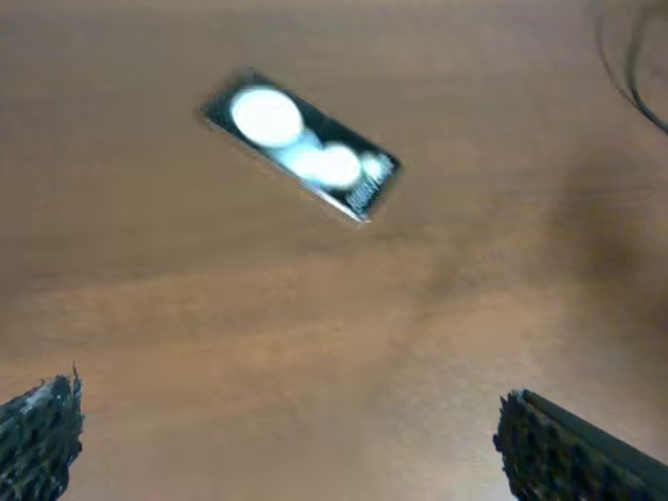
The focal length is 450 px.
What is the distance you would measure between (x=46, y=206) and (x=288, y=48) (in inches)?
10.16

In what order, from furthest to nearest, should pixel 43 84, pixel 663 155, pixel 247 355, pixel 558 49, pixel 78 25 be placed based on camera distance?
pixel 558 49 > pixel 663 155 > pixel 78 25 > pixel 43 84 > pixel 247 355

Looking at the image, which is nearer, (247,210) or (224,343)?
(224,343)

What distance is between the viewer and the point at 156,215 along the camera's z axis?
0.33m

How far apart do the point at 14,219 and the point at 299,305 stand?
213 millimetres

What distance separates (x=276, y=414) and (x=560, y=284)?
242 mm

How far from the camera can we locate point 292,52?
1.401 ft

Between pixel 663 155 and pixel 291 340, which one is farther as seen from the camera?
pixel 663 155

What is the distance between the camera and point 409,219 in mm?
368

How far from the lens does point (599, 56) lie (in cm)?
50.7

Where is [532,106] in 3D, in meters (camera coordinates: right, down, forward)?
(0.191, -0.140, 0.453)

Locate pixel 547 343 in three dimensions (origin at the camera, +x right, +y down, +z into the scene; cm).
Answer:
(15.6, 6.8, 34.3)

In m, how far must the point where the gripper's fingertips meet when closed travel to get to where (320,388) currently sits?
0.21

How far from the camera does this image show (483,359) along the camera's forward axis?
12.90 inches

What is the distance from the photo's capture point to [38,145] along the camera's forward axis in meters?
0.33

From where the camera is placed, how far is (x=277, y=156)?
0.36 meters

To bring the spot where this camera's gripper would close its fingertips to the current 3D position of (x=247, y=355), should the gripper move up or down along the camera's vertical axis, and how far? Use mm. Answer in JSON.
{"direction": "down", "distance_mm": 36}

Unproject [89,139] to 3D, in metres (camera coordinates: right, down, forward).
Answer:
(-0.194, -0.088, 0.344)

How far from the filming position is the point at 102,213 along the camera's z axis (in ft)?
1.05

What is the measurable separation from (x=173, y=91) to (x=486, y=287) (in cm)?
30.5

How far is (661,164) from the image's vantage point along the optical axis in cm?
45.0

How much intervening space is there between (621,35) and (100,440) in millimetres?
643

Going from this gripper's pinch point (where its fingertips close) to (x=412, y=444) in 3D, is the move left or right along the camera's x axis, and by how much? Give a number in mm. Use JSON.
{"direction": "right", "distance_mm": 58}

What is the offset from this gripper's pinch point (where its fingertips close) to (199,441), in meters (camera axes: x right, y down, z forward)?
(-0.073, 0.082, 0.173)

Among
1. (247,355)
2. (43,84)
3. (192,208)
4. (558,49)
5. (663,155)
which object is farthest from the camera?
(558,49)

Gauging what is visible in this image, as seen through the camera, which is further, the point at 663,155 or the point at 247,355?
the point at 663,155

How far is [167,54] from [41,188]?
167 millimetres
